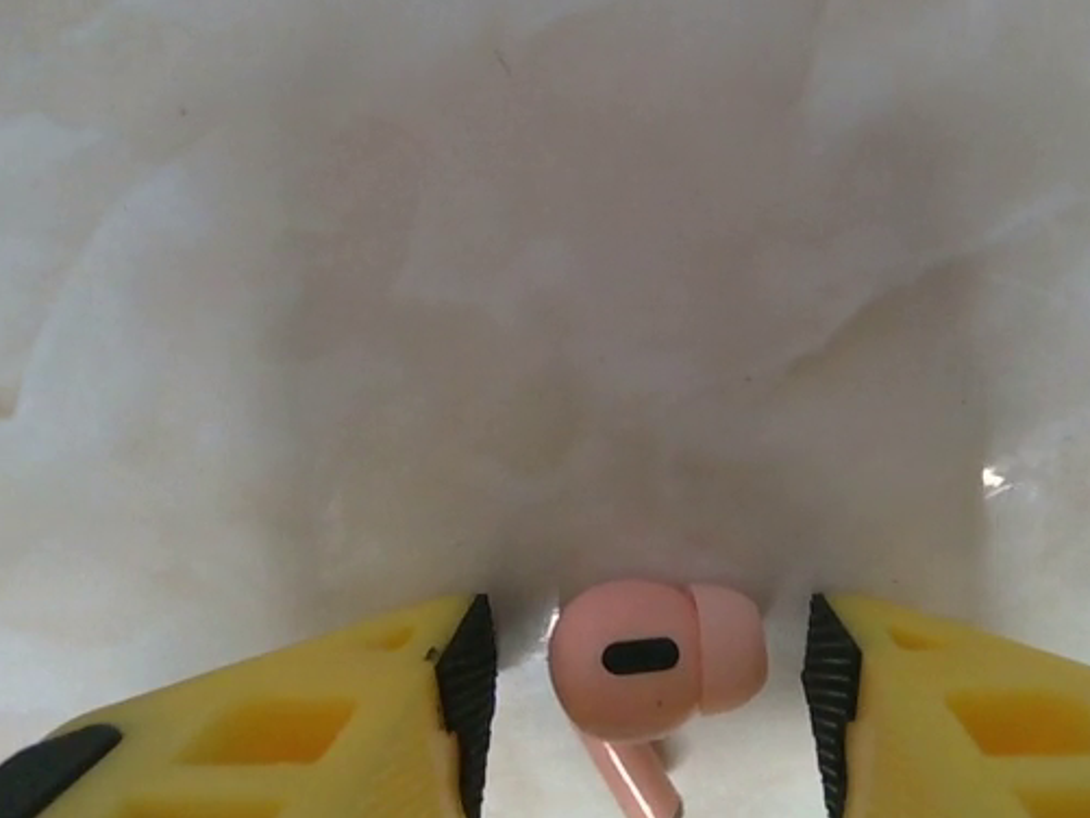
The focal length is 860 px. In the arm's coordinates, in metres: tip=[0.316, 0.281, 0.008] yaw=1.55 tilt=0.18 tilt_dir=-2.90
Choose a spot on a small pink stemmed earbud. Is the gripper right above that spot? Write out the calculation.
Small pink stemmed earbud: pixel (645, 653)
Spot straight below the gripper: (654, 637)
Error right in the picture ~ -0.001 m
Error up in the picture ~ 0.005 m
Picture right, in the arm's axes = (cos(yaw), sin(yaw)) = (cos(1.55), sin(1.55)) = (0.021, 1.000)
Picture up, in the arm's axes = (-sin(yaw), cos(yaw)) = (-1.000, 0.021)
Move = error right * picture right + error up * picture up = -0.001 * (0.021, 1.000) + 0.005 * (-1.000, 0.021) = (-0.005, -0.001) m
Target = tip + move = (0.316, 0.281) + (-0.005, -0.001) = (0.311, 0.280) m
Distance to move = sqrt((-0.005)**2 + (-0.001)**2) = 0.005 m
Lined up (within 0.02 m)? 0.005 < 0.02, so yes
